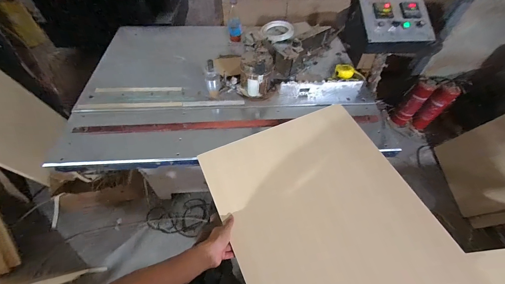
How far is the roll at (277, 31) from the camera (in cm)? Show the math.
Opposite edges: (262, 34), (293, 27)
Actual span ≈ 16.6 cm
Span in pixels = √((293 − 262)² + (34 − 27)²) = 32 px
Focal length ≈ 220 px
Distance from the camera = focal length × actual span / span in pixels = 220 × 16.6 / 32 = 114.1 cm
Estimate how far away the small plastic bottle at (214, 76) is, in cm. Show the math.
Opposite edges: (208, 59), (216, 98)
Actual span ≈ 14.8 cm
Span in pixels = √((216 − 208)² + (98 − 59)²) = 40 px
Distance from the camera = focal length × actual span / span in pixels = 220 × 14.8 / 40 = 81.4 cm
